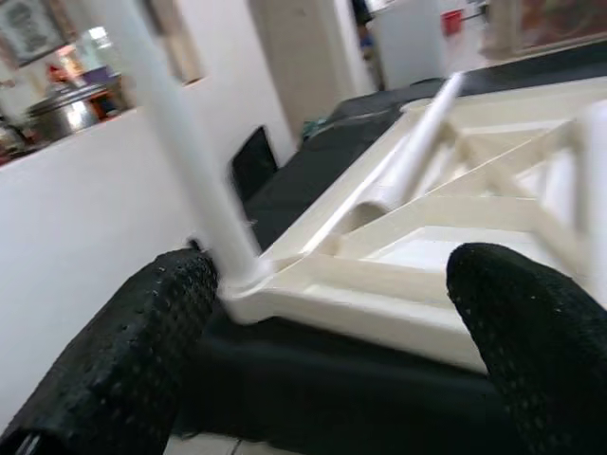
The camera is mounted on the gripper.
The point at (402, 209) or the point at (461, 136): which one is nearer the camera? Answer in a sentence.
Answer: Of the point at (402, 209) and the point at (461, 136), the camera is closer to the point at (402, 209).
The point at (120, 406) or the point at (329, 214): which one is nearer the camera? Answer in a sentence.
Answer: Of the point at (120, 406) and the point at (329, 214), the camera is closer to the point at (120, 406).
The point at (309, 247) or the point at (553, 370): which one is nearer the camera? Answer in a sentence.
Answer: Of the point at (309, 247) and the point at (553, 370), the camera is closer to the point at (553, 370).
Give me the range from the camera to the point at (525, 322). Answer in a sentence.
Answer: The point at (525, 322) appears at a camera distance of 2.8 inches.
